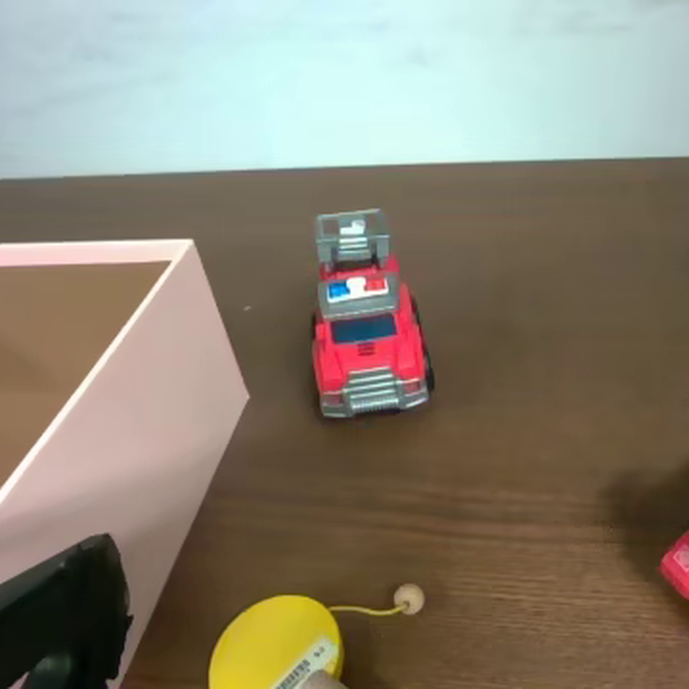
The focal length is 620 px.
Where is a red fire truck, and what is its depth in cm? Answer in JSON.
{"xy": [368, 347], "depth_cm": 31.6}
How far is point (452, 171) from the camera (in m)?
0.587
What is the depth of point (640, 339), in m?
0.375
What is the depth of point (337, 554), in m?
0.275
